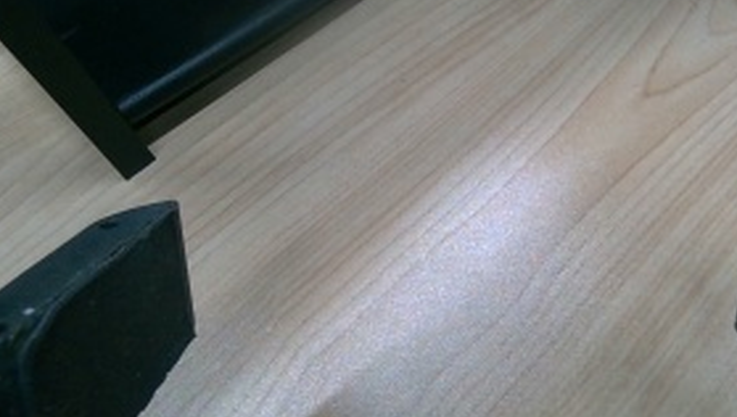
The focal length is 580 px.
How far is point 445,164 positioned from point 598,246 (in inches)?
1.67

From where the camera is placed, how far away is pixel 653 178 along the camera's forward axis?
0.129m

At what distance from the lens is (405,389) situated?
0.373ft

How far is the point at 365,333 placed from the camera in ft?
0.401

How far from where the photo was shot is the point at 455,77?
0.531ft

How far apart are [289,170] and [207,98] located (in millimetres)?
44

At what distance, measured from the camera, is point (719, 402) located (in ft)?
0.326

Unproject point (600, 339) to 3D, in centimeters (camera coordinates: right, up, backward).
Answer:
(4.6, -2.6, -11.1)

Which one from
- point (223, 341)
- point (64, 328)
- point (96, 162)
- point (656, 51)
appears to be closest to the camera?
point (64, 328)

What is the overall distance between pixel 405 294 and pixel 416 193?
0.089 feet

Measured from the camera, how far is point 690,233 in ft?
0.390

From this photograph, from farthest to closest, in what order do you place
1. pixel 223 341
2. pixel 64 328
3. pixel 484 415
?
pixel 223 341
pixel 484 415
pixel 64 328

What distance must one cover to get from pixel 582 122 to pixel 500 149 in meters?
0.022

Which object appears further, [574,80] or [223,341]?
[574,80]

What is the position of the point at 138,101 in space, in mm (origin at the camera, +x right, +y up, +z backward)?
(-63, 30, -161)

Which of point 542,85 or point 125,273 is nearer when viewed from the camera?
point 125,273

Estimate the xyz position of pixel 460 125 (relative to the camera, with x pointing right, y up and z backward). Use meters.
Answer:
(0.025, 0.022, -0.151)

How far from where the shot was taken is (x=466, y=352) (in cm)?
11.5

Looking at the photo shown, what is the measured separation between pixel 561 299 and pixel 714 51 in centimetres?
8.7

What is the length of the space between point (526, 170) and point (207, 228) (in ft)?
0.267

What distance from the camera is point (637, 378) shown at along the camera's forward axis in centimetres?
10.5

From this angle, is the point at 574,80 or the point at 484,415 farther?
the point at 574,80

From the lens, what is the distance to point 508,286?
12.1 cm
